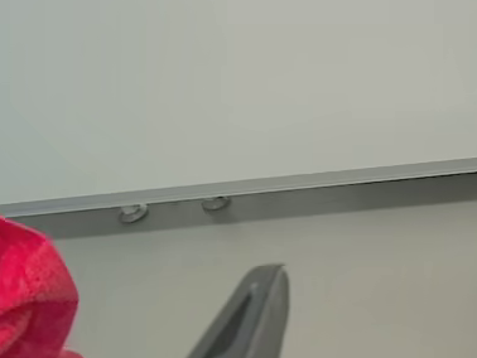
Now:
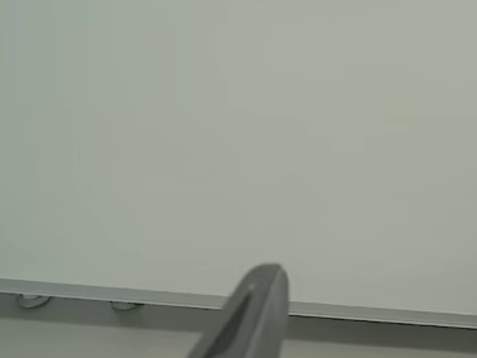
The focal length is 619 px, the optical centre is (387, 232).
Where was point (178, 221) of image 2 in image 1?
[246, 105]
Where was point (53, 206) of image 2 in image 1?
[130, 113]
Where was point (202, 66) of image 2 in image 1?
out of view
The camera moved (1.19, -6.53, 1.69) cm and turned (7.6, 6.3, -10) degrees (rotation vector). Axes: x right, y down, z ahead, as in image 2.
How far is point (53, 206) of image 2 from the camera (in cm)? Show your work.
Same point in image 1: (130, 113)
Lens distortion: small
Corrected for the turn = (130, 113) rotated by (-7.6, -6.3, 10) degrees = (72, 142)
Disparity in y = 142 - 206 = -64 px
Pixels from centre = 142 - 232 = -90 px
Depth = (focal length * move down - pixels from centre * move ahead) / disparity = (619 * (-6.53) - (-90) * 1.69) / (-64) = (-4042.07 - (-152.1)) / (-64) = -3889.97 / (-64) = 60.8 cm
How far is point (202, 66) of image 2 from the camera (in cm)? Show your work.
Same point in image 1: out of view, so can't triangulate
Estimated depth ~ 53.2 cm
